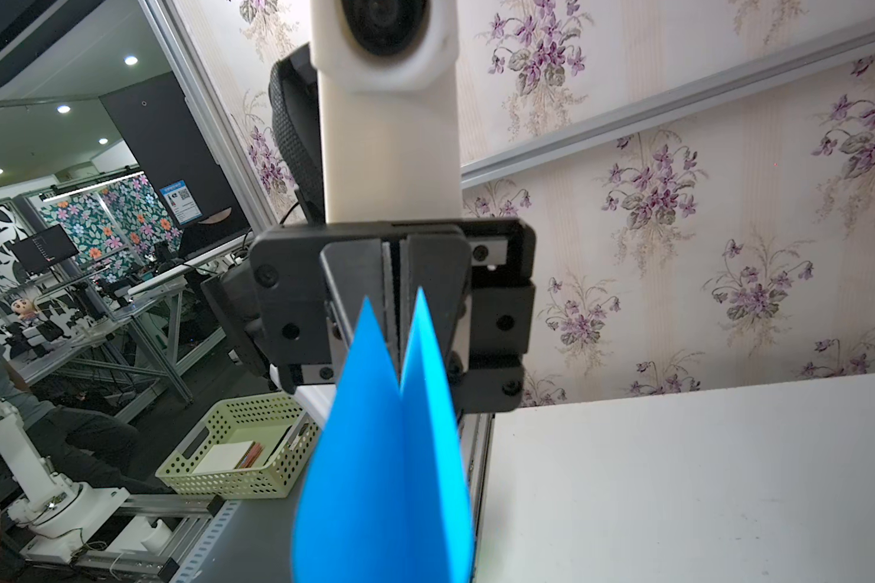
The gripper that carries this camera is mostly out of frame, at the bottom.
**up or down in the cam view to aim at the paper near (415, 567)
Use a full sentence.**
From the wrist cam's viewpoint, getting the tool on the paper near (415, 567) means going up.

